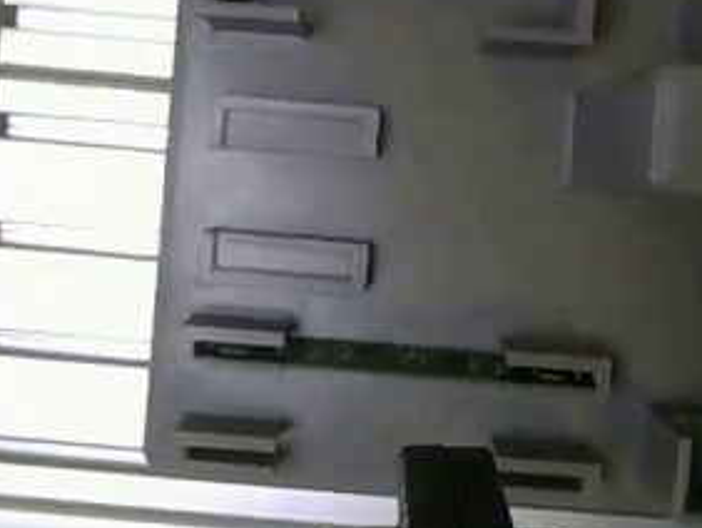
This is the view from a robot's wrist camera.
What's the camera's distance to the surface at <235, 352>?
33.4 centimeters
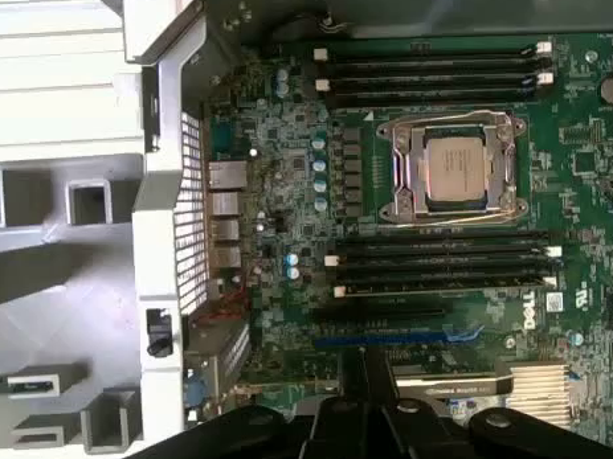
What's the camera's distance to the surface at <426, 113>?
34.9 centimeters
